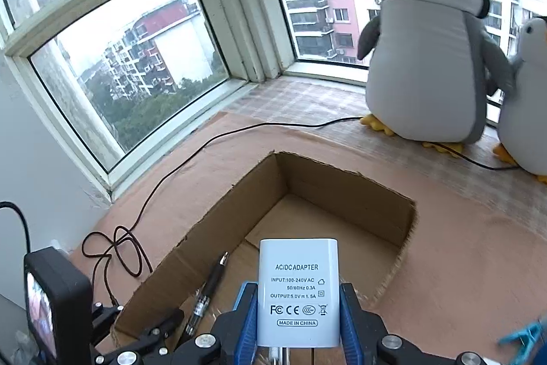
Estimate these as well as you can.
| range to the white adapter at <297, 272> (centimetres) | 10.4 |
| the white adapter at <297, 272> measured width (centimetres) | 3.2 |
